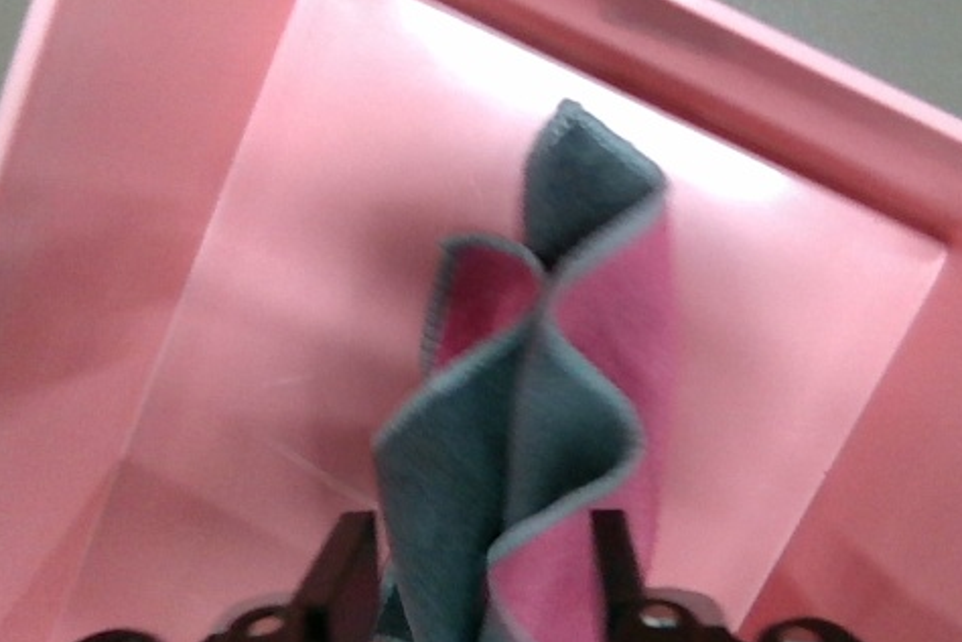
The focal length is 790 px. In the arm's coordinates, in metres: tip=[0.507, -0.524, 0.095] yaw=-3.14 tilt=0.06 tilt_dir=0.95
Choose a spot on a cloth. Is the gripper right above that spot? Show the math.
Cloth: at (514, 421)
Spot straight below the gripper: (500, 460)
Gap right in the picture ≈ 0.004 m
Gap up in the picture ≈ 0.011 m
Picture right, in the arm's axes = (cos(yaw), sin(yaw)) = (cos(-3.14), sin(-3.14)) = (-1.000, -0.002)
Picture up, in the arm's axes = (-sin(yaw), cos(yaw)) = (0.002, -1.000)
Move = gap right × picture right + gap up × picture up = 0.004 × (-1.000, -0.002) + 0.011 × (0.002, -1.000) = (-0.004, -0.011) m
Goal = tip + move = (0.507, -0.524) + (-0.004, -0.011) = (0.503, -0.535) m
Distance to move = √((-0.004)² + (-0.011)²) = 0.012 m
Lined up (within 0.02 m)? 0.012 < 0.02, so yes
